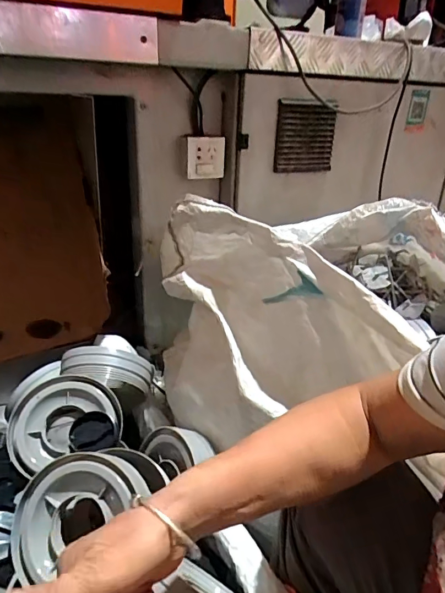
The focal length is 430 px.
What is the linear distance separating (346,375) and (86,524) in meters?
0.398

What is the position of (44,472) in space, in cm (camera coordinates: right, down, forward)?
(-21.6, 21.5, 51.9)

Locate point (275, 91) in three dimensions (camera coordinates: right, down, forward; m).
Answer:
(0.110, -0.432, 0.896)

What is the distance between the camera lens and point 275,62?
873mm

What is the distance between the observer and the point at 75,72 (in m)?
0.774

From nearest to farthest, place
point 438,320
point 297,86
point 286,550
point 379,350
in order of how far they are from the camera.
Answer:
point 286,550, point 379,350, point 438,320, point 297,86

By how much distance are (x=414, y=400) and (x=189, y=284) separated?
1.298ft

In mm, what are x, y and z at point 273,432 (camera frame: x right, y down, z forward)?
(44, 115, 361)

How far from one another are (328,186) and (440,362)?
2.767 feet

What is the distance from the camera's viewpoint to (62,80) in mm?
793

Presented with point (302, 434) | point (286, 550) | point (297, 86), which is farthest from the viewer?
point (297, 86)

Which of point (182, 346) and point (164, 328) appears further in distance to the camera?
point (164, 328)

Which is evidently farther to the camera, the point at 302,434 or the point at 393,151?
the point at 393,151

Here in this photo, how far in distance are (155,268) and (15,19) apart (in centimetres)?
57.3

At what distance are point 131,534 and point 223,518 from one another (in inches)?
2.94

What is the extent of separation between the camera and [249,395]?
1.829 feet

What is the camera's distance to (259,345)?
1.944 feet

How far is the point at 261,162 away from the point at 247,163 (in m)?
0.040

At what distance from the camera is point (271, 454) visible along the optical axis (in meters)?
0.346

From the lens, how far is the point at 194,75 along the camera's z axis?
928mm

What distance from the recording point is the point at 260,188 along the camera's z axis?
102.6cm

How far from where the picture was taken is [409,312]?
2.595 feet
